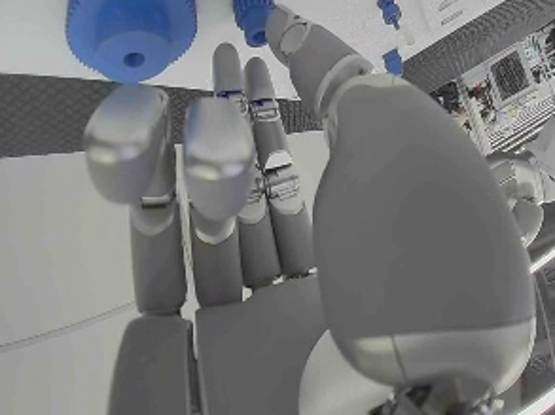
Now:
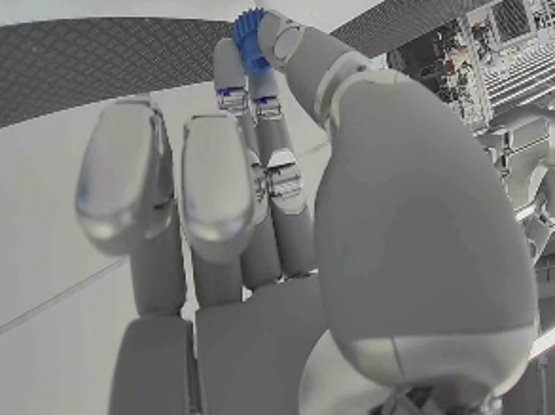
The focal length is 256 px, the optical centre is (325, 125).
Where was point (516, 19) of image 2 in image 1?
[514, 76]
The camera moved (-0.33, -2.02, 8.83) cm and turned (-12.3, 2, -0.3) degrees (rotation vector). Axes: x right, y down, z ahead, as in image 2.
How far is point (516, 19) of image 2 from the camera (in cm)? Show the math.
In image 1: (514, 76)
Lens distortion: too large to triangulate
Estimated depth ≈ 184.1 cm
